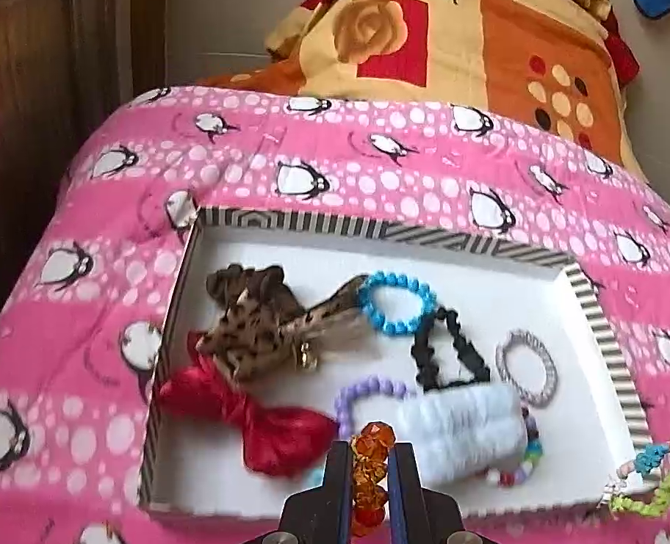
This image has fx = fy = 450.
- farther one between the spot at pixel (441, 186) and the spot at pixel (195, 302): the spot at pixel (441, 186)
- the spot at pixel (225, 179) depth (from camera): 16.3 inches
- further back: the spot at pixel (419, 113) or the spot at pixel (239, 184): the spot at pixel (419, 113)
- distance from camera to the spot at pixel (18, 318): 10.7 inches
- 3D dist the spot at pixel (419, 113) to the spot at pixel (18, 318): 18.0 inches
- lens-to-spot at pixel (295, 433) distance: 9.5 inches
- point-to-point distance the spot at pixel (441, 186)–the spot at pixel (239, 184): 7.8 inches
